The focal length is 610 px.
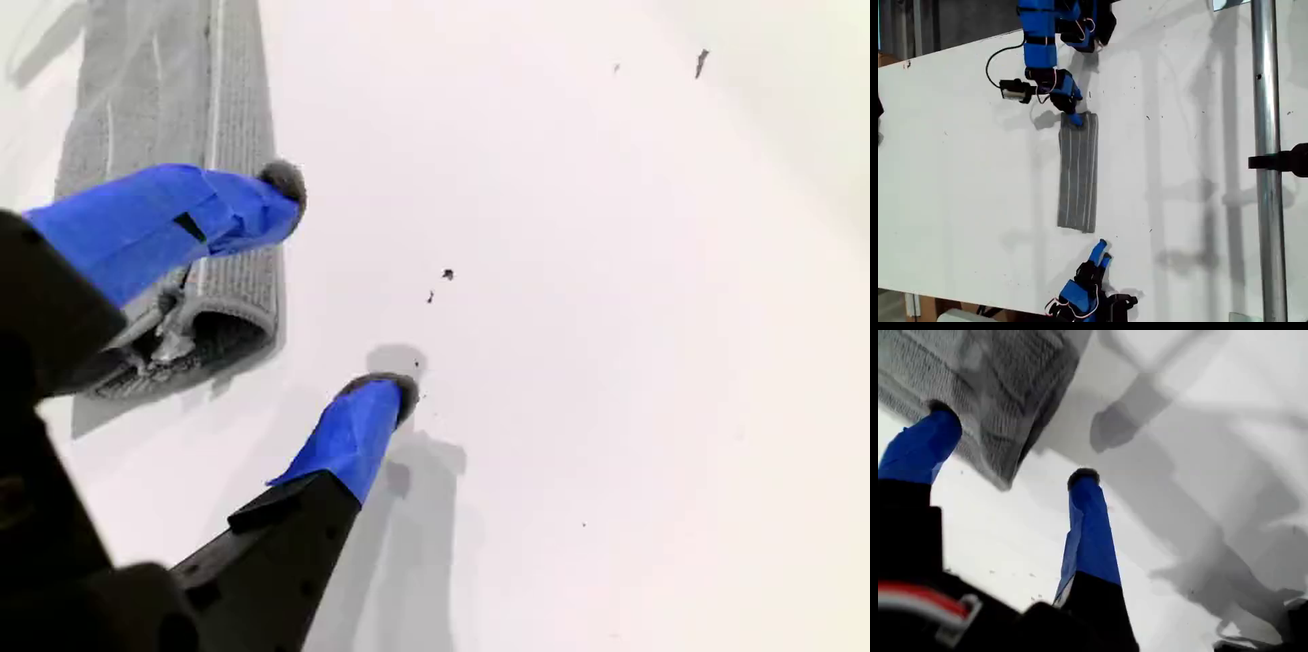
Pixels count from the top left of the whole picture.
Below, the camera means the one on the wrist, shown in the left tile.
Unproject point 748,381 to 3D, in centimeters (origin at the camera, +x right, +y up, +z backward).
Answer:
(5.9, -1.1, -11.9)

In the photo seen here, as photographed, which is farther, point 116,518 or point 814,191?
point 116,518

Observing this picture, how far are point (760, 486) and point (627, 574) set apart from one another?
29 millimetres

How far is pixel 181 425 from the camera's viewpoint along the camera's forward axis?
0.179 m

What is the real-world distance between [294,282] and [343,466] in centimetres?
8.7

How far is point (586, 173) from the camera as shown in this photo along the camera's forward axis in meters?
0.148

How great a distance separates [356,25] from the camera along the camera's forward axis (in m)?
0.202

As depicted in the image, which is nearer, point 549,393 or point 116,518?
point 549,393

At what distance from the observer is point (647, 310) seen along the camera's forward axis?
0.131 m

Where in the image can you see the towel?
(206, 110)

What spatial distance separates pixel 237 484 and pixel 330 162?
0.096 m

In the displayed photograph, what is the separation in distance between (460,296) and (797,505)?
8.1cm

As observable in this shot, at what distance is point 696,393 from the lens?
0.122 m

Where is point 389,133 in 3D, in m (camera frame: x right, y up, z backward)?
(-0.015, 0.056, -0.179)

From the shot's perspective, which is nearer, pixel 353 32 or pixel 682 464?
pixel 682 464

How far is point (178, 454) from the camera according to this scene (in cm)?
17.6

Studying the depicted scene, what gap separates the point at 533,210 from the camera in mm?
150

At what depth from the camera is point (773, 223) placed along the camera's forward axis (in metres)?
0.127
